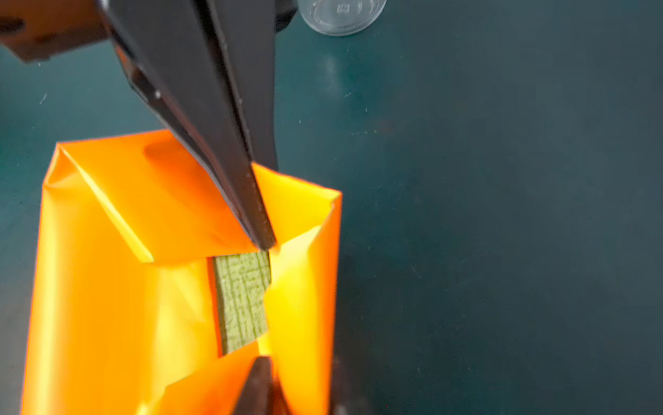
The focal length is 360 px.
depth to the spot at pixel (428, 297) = 0.245 m
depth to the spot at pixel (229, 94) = 0.097 m
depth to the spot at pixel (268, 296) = 0.095 m
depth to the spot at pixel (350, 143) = 0.294 m
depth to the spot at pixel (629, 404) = 0.219 m
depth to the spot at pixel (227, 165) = 0.099 m
